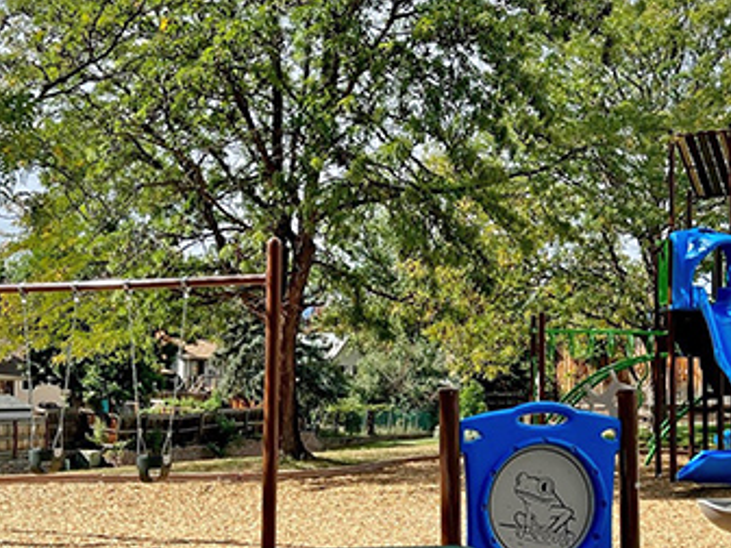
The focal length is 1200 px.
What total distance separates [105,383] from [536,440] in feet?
91.9

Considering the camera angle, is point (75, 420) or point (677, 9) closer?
point (677, 9)

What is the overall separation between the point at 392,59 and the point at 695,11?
20.6 ft

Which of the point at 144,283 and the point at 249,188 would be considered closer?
the point at 144,283

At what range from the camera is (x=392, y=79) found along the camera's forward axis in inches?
752

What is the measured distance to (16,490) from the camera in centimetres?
1618

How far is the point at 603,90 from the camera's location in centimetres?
2243

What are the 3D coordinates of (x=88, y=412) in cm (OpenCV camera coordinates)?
(-664, 331, 2839)

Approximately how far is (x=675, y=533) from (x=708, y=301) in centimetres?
382

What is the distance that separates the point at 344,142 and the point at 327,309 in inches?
179

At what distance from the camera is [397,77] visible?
19034 mm

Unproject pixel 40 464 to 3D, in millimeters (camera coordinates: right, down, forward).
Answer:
(-5192, 3037, 18889)

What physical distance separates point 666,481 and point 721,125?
6.94m

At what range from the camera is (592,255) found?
2269cm

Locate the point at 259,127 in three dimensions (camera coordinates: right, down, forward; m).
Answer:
(-1.83, -2.53, 20.84)

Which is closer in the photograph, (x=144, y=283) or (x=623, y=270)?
(x=144, y=283)

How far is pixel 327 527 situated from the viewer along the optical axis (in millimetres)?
13060

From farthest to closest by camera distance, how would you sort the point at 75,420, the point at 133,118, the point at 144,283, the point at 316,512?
the point at 75,420 → the point at 133,118 → the point at 316,512 → the point at 144,283

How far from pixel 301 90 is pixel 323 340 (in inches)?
803

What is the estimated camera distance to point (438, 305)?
2309 centimetres

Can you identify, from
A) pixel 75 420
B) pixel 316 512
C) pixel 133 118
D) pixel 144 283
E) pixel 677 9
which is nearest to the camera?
pixel 144 283

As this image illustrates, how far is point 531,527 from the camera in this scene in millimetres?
7570

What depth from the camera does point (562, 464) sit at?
7.62 metres
